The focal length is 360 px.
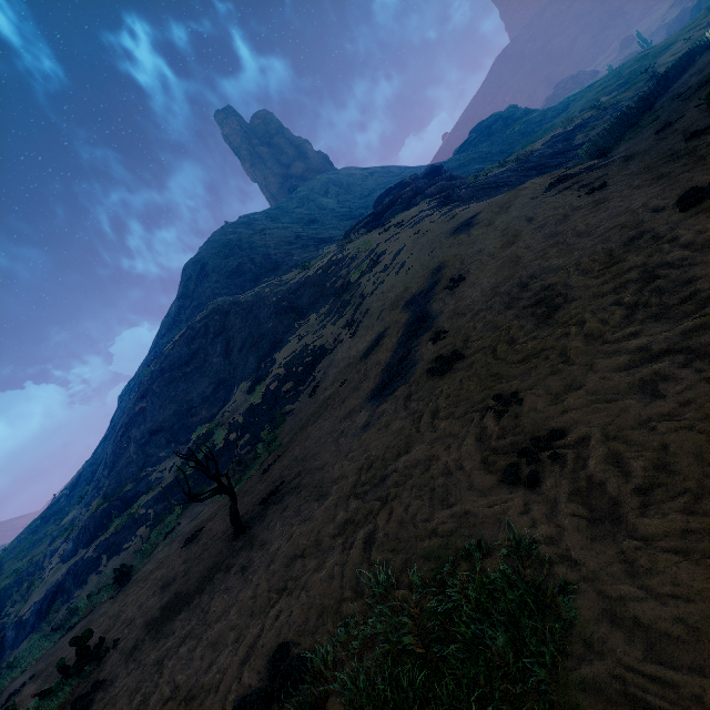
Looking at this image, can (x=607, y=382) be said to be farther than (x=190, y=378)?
No

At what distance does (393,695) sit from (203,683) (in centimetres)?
244

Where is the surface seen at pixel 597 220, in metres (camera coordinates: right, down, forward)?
(4.28, -2.38, 6.27)

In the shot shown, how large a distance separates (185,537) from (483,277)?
37.4 feet

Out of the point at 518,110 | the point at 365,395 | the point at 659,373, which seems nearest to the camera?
the point at 659,373

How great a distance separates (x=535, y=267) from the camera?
6.46 m

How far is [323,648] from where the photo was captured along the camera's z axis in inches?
92.2

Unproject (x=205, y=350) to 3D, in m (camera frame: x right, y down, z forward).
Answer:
(-10.95, -0.37, 26.06)

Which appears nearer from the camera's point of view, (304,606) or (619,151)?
(304,606)

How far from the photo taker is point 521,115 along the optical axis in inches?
2280

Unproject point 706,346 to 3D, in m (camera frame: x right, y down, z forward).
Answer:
(2.27, -0.05, 2.30)

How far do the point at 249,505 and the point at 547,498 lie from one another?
7.53m

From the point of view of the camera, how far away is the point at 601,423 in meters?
2.38

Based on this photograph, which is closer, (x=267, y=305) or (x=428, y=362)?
(x=428, y=362)

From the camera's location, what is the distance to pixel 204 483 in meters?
16.1

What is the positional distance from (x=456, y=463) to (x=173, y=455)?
74.5 feet

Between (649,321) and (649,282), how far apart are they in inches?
30.5

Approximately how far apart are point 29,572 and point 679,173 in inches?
1470

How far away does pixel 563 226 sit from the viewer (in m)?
7.23

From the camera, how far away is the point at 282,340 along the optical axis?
20891mm

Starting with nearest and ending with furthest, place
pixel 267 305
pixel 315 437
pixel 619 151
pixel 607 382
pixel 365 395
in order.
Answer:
pixel 607 382 < pixel 365 395 < pixel 315 437 < pixel 619 151 < pixel 267 305

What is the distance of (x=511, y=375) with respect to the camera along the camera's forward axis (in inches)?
156

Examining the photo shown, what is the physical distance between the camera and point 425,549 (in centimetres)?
259
